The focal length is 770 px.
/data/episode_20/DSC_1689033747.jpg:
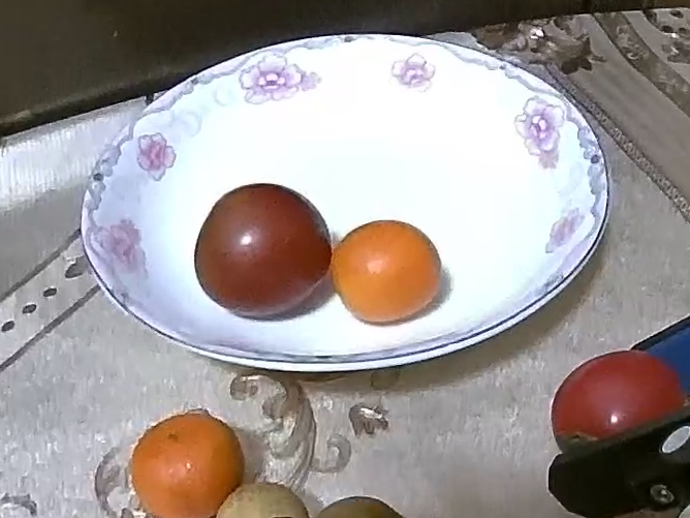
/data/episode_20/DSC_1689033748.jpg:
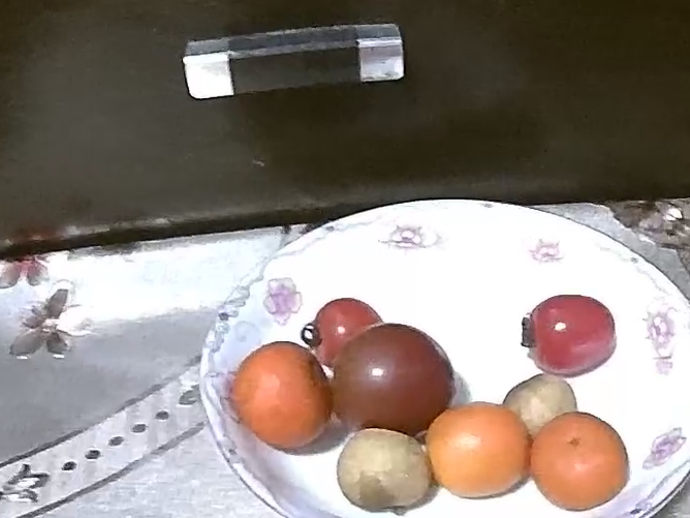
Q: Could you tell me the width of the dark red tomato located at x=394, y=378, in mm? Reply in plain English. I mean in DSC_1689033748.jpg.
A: The estimated width of the dark red tomato located at x=394, y=378 is 41 mm.
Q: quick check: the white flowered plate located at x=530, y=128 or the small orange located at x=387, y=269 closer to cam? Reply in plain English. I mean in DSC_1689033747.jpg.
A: From the camera's viewpoint, the closer of the white flowered plate located at x=530, y=128 and the small orange located at x=387, y=269 is the small orange.
